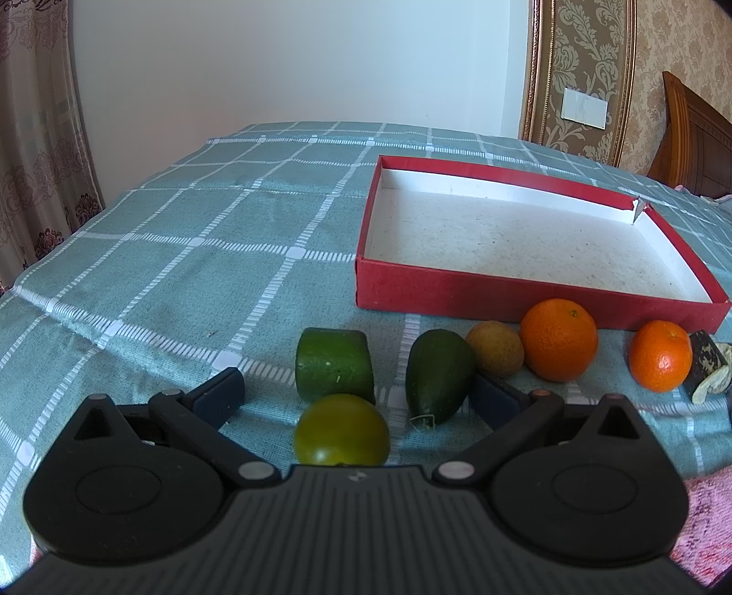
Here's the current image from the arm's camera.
Find the distance between pixel 218,414 and the camera. Report lengths in cm. 11.5 centimeters.
Check which of the empty red box near 540,293 and the green tomato near 341,430 is farther from the camera. The empty red box.
What is the distance between the camera and pixel 514,200 in cm? 31.5 centimeters.
How far does pixel 260,469 lie from the point of view of this shot in cm? 6.1 centimeters.
What's the depth of pixel 92,332 in this frame in cm? 17.3 centimeters.
What is the range offset of pixel 248,159 behind pixel 282,202 in cm? 11.2 centimeters.
How far is pixel 258,399 from where the picture was taken in cm? 14.6 centimeters.
